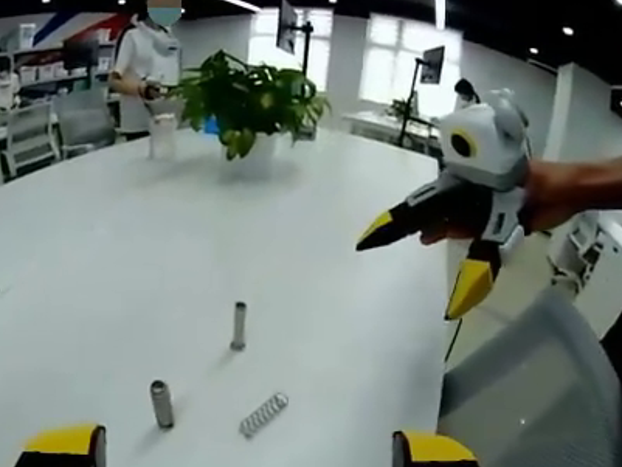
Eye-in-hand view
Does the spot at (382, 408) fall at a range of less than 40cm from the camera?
Yes.
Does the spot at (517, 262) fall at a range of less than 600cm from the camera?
Yes.
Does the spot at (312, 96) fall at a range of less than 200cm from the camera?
Yes.
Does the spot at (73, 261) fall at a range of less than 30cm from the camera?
No.
